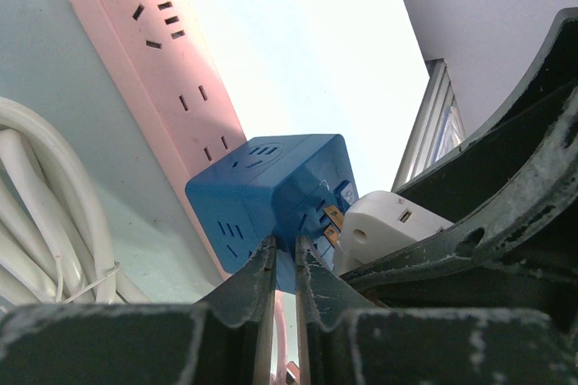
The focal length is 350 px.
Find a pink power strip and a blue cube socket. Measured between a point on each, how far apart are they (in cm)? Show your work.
Pink power strip: pixel (144, 34), depth ≈ 15.5 cm
Blue cube socket: pixel (261, 196), depth ≈ 14.2 cm
Difference across the image ≈ 8.9 cm
Depth difference = 15.5 - 14.2 = 1.3 cm
Total distance = sqrt(difference across the image^2 + depth difference^2) = sqrt(8.9^2 + 1.3^2) = 9.0 cm
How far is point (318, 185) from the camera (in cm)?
16.0
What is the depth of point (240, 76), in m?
0.232
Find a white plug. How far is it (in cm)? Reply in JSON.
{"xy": [389, 222], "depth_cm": 12.4}
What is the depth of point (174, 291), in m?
0.205
